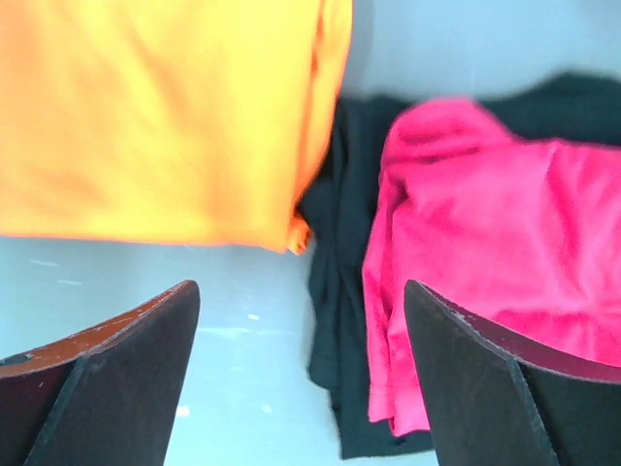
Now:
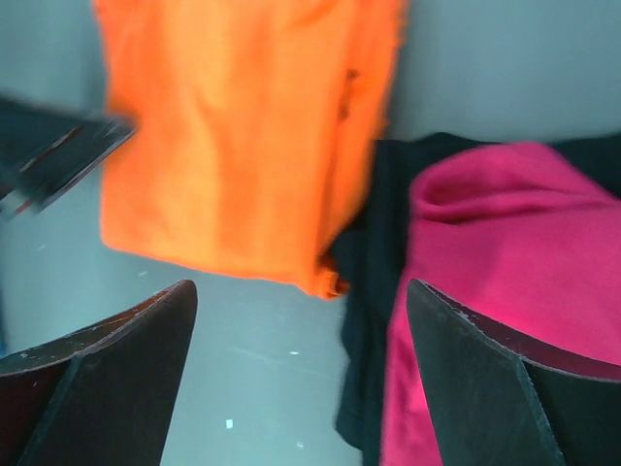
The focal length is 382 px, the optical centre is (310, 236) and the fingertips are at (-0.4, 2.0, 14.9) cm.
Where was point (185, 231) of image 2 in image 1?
[128, 199]
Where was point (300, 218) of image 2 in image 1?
[274, 173]
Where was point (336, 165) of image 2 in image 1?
[309, 120]
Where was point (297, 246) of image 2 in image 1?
[270, 202]
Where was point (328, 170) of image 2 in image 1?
[303, 124]
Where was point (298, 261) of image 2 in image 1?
[270, 218]
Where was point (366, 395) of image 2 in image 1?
[341, 335]
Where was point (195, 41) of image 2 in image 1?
out of view
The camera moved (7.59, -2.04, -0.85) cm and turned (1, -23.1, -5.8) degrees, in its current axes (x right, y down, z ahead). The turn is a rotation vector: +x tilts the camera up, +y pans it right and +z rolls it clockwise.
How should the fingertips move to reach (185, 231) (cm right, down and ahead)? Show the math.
In image 1: (128, 199)
Lens distortion: small
Corrected for the turn = (128, 199) rotated by (-1, 23.1, 5.8) degrees = (298, 200)
Parallax in x = 298 − 185 = 113 px
Pixels from centre = 298 − 310 = -12 px
Depth = (focal length × move right − pixels from centre × move ahead) ÷ parallax = (382 × 7.59 − (-12) × (-0.85)) ÷ 113 = (2899.38 − 10.2) ÷ 113 = 2889.18 ÷ 113 = 25.6 cm
Right of the camera = (x − centre x) × depth ÷ focal length = (185 − 310) × 25.6 ÷ 382 = -8.4 cm
Down from the camera = (y − centre y) × depth ÷ focal length = (231 − 236) × 25.6 ÷ 382 = -0.3 cm
From the fingertips = (right, down, depth) − fingertips = (-8.4, -0.3, 25.6) − (-0.4, 2.0, 14.9) = (-8.0, -2.3, 10.7) cm
Is that point where the fingertips would close? no
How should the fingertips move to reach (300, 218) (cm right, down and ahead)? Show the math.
In image 1: (274, 173)
Lens distortion: small
Corrected for the turn = (274, 173) rotated by (-1, 23.1, 5.8) degrees = (438, 182)
Parallax in x = 438 − 300 = 138 px
Pixels from centre = 438 − 310 = 128 px
Depth = (focal length × move right − pixels from centre × move ahead) ÷ parallax = (382 × 7.59 − 128 × (-0.85)) ÷ 138 = (2899.38 − (-108.8)) ÷ 138 = 3008.18 ÷ 138 = 21.8 cm
Right of the camera = (x − centre x) × depth ÷ focal length = (300 − 310) × 21.8 ÷ 382 = -0.6 cm
Down from the camera = (y − centre y) × depth ÷ focal length = (218 − 236) × 21.8 ÷ 382 = -1.0 cm
From the fingertips = (right, down, depth) − fingertips = (-0.6, -1.0, 21.8) − (-0.4, 2.0, 14.9) = (-0.2, -3.0, 6.9) cm
Is that point where the fingertips would close? no
